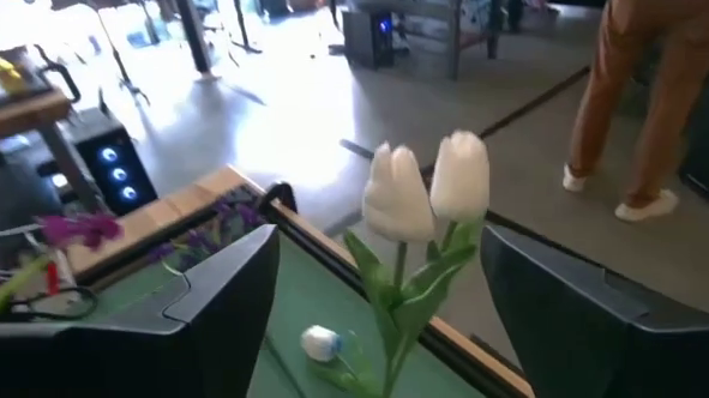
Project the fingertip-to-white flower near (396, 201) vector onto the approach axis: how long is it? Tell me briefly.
It's 0.056 meters.

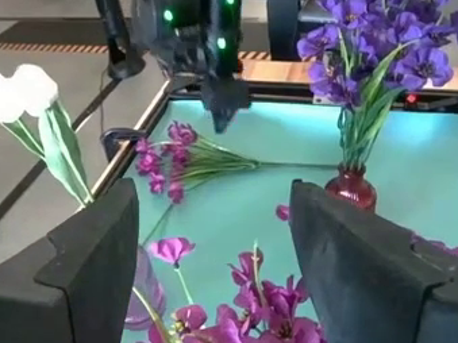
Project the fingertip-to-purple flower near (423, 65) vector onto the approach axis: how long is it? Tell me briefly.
It's 0.276 meters.

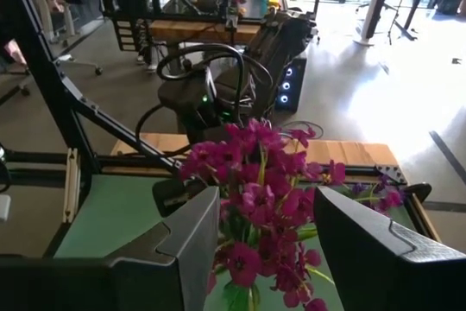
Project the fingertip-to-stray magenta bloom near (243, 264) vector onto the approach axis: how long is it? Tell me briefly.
It's 0.071 meters.

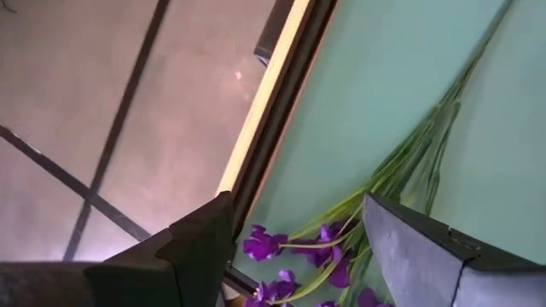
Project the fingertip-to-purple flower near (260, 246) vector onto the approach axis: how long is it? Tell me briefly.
It's 0.104 meters.

